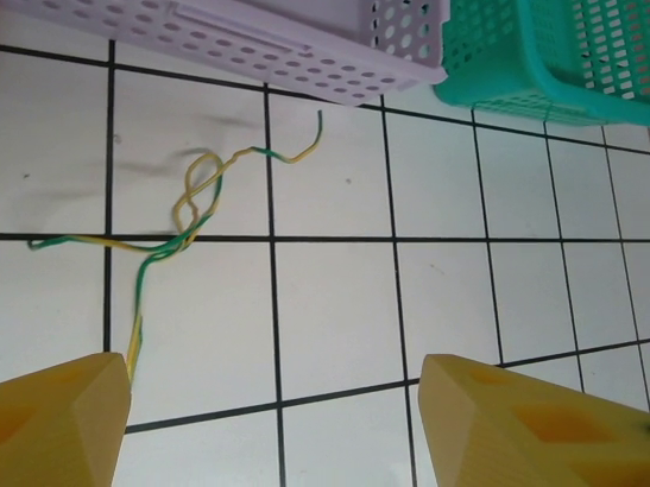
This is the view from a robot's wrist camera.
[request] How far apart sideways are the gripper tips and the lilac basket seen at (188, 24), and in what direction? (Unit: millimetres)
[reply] Left by 43 millimetres.
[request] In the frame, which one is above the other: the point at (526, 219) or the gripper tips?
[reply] The point at (526, 219).
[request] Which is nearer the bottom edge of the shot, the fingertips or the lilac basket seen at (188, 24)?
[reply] The fingertips.
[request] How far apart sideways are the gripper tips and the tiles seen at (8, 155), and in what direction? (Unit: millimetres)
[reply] Left by 135 millimetres.
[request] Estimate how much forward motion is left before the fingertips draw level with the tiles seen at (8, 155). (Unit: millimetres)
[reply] ~156 millimetres.
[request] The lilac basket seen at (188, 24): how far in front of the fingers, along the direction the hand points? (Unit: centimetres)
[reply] ~18.9 centimetres.
